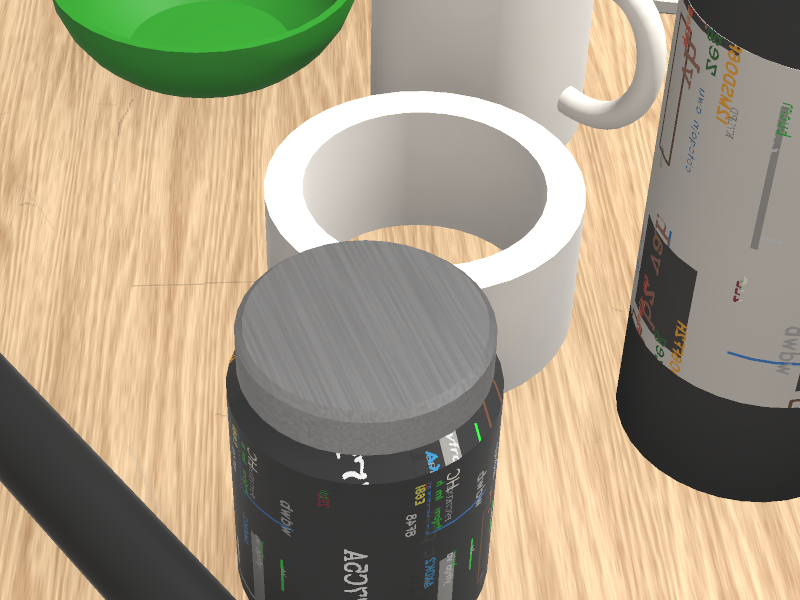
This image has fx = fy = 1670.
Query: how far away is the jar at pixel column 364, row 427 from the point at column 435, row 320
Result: 3.7 centimetres
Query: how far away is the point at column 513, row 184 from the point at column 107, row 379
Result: 14.5 centimetres
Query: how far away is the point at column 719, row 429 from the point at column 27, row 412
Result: 19.6 centimetres
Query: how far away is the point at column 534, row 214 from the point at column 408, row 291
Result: 13.7 centimetres
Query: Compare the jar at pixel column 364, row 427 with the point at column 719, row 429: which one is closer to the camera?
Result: the jar at pixel column 364, row 427
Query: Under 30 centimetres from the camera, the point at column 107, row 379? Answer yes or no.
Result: no
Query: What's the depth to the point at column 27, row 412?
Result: 47.3 centimetres
